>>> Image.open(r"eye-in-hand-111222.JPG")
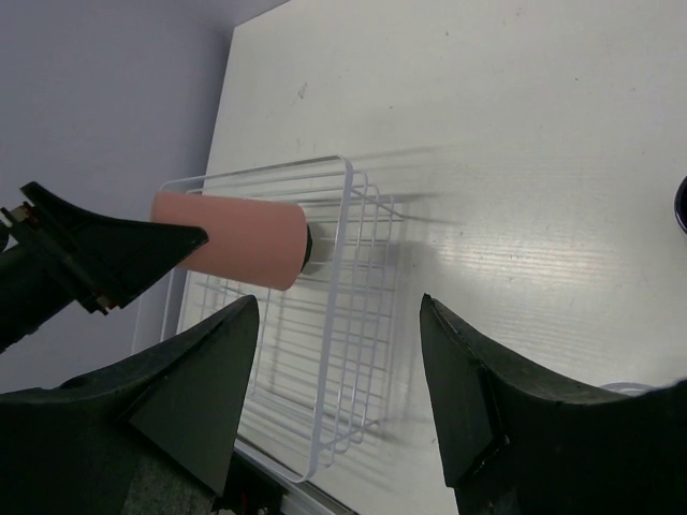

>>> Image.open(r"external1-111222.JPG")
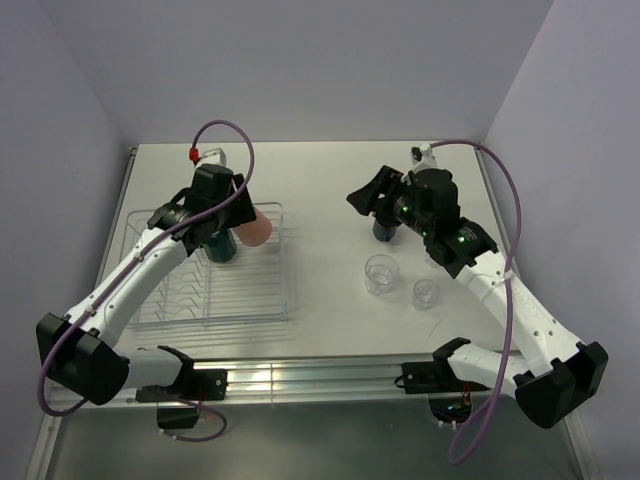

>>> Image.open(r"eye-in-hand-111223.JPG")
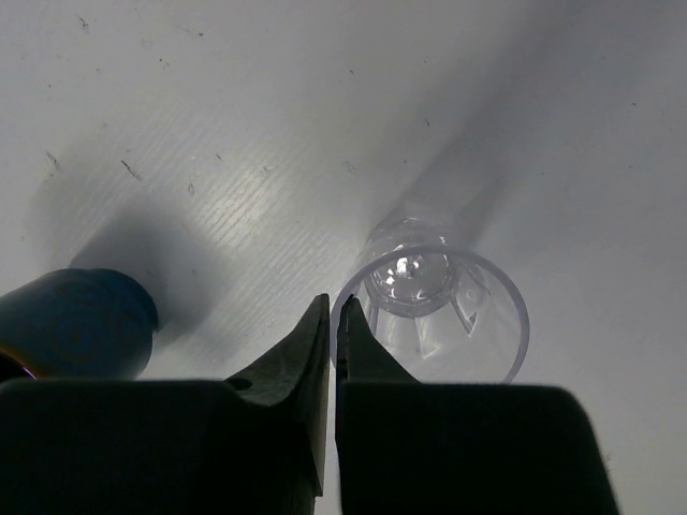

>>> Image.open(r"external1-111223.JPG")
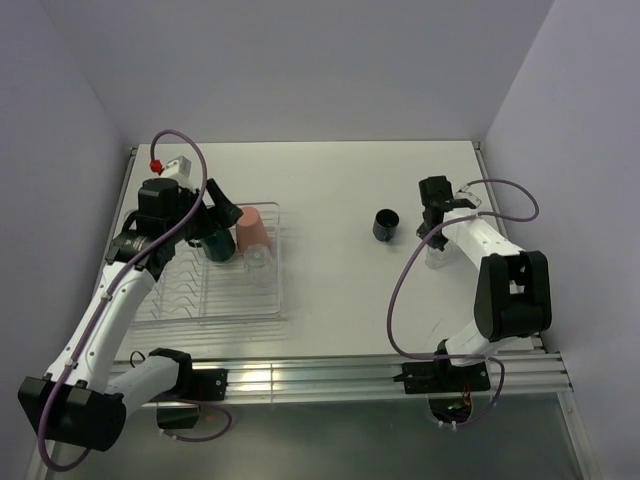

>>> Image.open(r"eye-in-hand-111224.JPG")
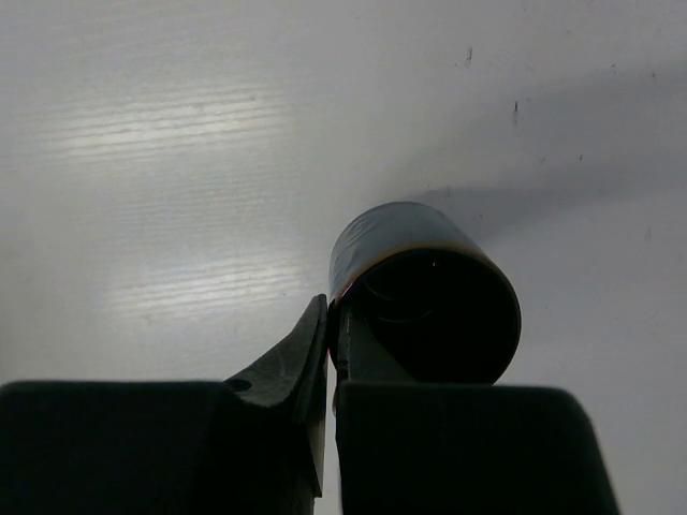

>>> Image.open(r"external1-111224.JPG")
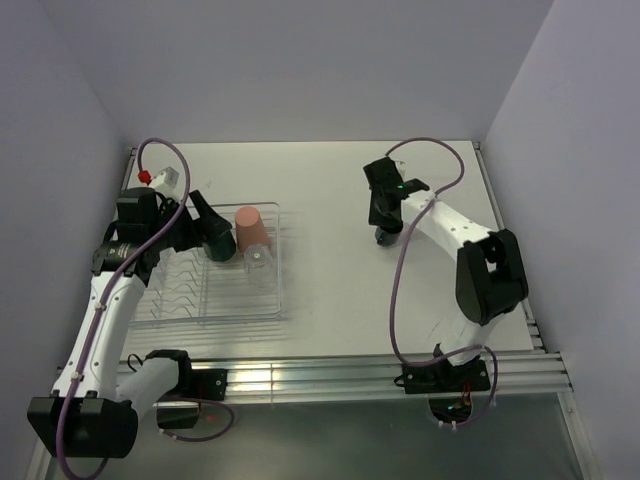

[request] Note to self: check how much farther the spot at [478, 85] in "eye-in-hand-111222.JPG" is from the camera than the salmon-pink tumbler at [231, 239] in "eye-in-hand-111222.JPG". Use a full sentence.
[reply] Along the optical axis, the spot at [478, 85] in "eye-in-hand-111222.JPG" is offset behind the salmon-pink tumbler at [231, 239] in "eye-in-hand-111222.JPG" by 8.8cm.
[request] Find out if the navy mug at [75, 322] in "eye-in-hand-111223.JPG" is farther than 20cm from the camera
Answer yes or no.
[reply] no
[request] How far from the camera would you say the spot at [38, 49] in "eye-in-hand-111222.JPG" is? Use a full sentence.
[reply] The distance from the camera to the spot at [38, 49] in "eye-in-hand-111222.JPG" is 63.5cm.
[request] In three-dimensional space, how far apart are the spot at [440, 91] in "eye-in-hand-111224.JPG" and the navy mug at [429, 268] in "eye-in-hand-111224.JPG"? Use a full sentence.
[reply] Going straight from the spot at [440, 91] in "eye-in-hand-111224.JPG" to the navy mug at [429, 268] in "eye-in-hand-111224.JPG" covers 8.8cm.
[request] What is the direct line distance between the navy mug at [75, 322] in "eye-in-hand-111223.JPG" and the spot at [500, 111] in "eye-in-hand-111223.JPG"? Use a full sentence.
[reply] The spot at [500, 111] in "eye-in-hand-111223.JPG" lies at a distance from the navy mug at [75, 322] in "eye-in-hand-111223.JPG" of about 19.1cm.
